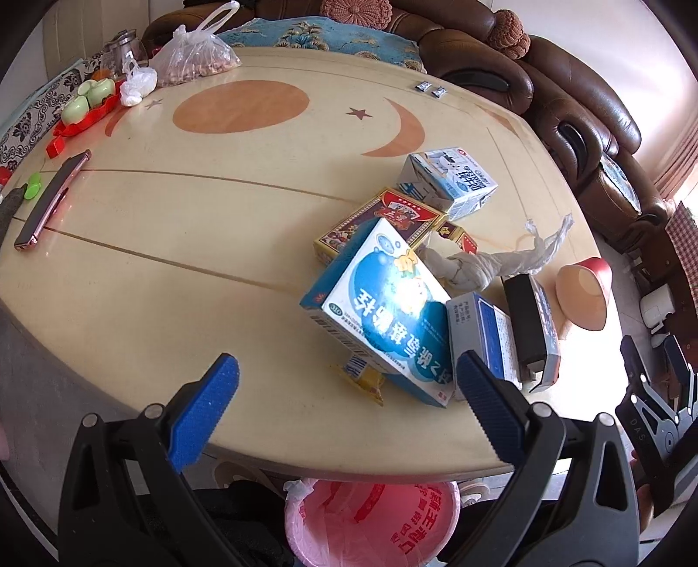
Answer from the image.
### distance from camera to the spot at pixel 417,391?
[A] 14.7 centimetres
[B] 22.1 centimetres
A

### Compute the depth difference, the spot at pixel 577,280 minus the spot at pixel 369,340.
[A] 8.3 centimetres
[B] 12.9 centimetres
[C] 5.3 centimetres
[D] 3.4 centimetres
A

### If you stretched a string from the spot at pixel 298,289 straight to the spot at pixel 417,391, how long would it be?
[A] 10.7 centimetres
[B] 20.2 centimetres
A

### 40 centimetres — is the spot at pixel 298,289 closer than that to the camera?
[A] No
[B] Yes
B

